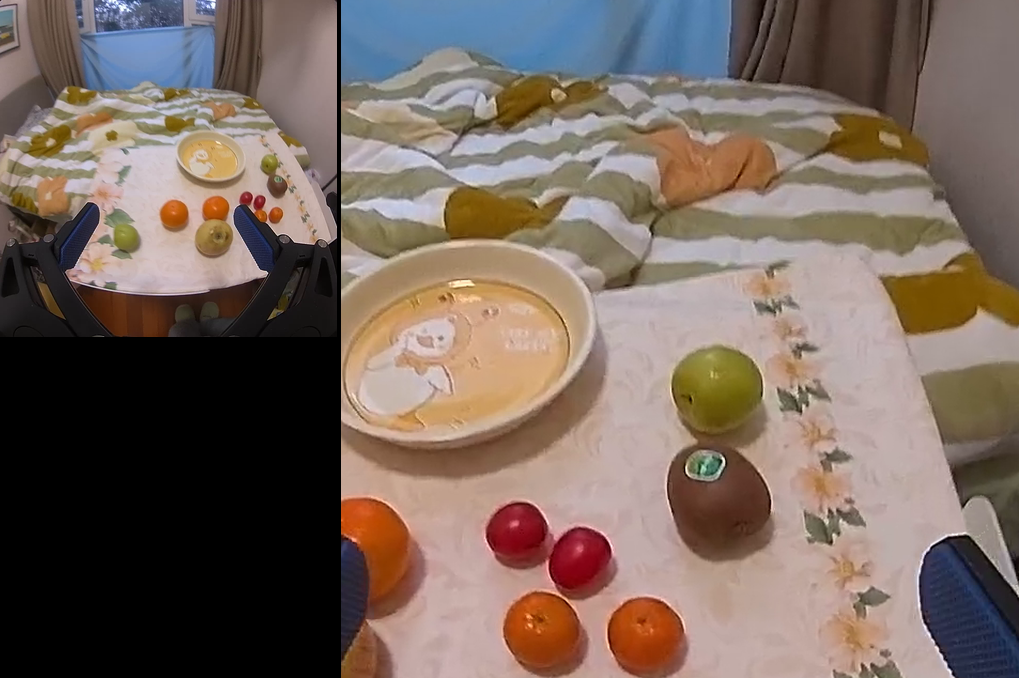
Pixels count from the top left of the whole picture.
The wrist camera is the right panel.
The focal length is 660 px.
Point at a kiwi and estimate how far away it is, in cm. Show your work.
Position in the image: (718, 496)
Edges: (700, 443), (734, 545)
Span in pixels = sqrt((734 - 700)**2 + (545 - 443)**2) = 108 px
True span ~ 5.8 cm
Distance from the camera = focal length * true span / span in pixels = 660 * 5.8 / 108 = 35.4 cm
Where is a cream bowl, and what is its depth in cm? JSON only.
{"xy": [456, 357], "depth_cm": 44.9}
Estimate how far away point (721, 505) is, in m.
0.330
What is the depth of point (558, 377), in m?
0.436
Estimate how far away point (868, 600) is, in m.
0.324
